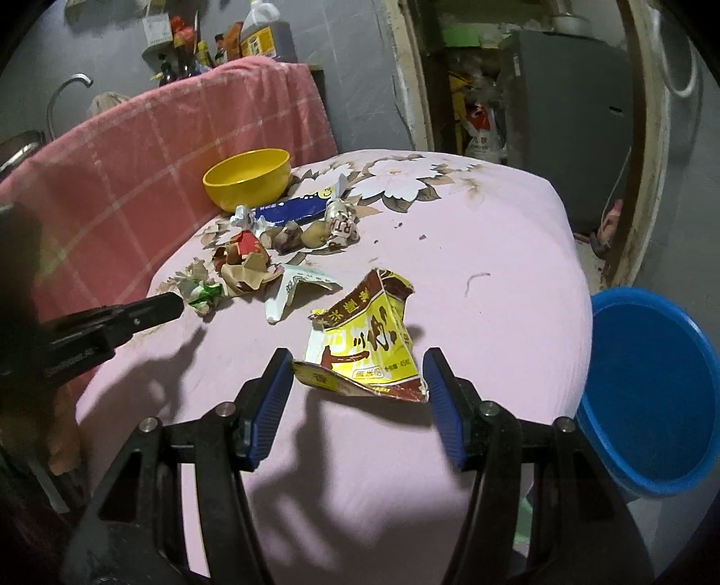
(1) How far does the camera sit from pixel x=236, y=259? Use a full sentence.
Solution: From the look of it, pixel x=236, y=259 is 21.2 cm from the camera.
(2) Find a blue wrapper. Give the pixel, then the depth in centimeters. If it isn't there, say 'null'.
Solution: x=293, y=209, 31.0 cm
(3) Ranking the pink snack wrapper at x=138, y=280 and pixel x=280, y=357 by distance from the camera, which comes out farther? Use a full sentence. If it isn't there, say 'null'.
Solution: null
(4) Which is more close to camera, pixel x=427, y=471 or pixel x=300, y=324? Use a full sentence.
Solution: Checking pixel x=427, y=471 against pixel x=300, y=324, the one with less depth is pixel x=427, y=471.
